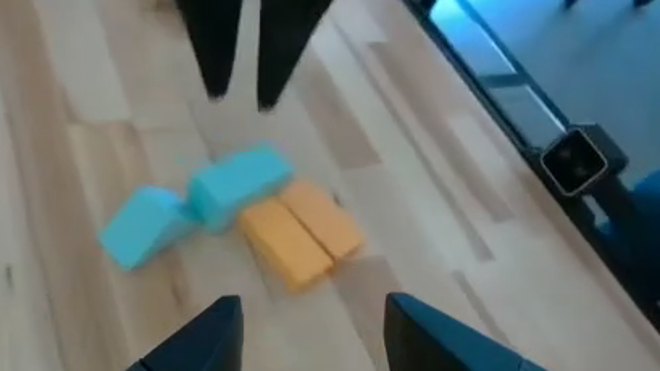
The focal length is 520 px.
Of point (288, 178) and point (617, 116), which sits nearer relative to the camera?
point (288, 178)

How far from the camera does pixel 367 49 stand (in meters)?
0.510

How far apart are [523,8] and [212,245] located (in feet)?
8.582

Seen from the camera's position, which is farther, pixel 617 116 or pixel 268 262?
pixel 617 116

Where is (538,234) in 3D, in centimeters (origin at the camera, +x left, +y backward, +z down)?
(-16.2, -43.2, 4.0)

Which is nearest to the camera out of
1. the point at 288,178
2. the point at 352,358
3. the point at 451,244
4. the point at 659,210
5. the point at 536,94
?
the point at 352,358

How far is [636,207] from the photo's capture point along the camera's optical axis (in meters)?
0.440

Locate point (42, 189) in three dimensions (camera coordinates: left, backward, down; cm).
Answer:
(17.5, -30.0, 0.2)

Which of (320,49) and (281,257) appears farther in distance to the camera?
(320,49)

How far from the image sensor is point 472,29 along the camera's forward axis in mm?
2357

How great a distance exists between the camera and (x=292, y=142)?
15.72 inches

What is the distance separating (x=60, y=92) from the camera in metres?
0.351

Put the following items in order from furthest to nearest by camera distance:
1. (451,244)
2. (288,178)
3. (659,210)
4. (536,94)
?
(536,94) > (659,210) > (451,244) > (288,178)

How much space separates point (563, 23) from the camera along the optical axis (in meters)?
2.652

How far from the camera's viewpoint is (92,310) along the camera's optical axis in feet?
0.876

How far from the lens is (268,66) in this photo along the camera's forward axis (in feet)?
0.804

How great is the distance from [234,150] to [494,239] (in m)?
0.206

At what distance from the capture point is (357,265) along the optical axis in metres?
0.350

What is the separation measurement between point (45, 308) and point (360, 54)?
355 millimetres

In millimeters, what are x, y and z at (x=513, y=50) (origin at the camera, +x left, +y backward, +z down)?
(-758, -2349, -558)

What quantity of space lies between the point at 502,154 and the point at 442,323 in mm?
413

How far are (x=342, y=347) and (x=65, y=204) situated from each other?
7.43 inches

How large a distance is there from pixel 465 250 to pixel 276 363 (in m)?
0.174
